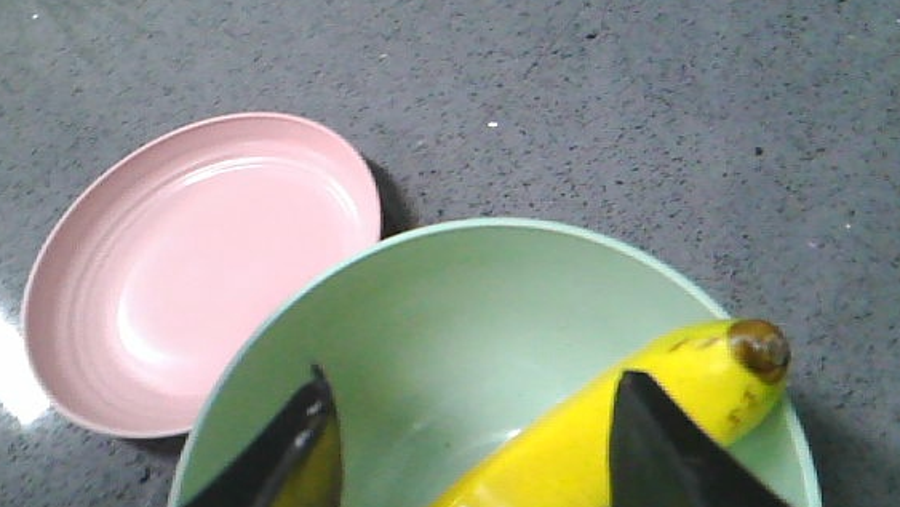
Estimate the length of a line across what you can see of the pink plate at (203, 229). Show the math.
Real size ~ 19.1 cm
Edge pixels: (51, 397), (319, 125)
Size in the image = sqrt((319 - 51)**2 + (397 - 125)**2) = 382 px
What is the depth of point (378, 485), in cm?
31.9
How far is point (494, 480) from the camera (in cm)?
27.5
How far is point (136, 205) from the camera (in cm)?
46.3
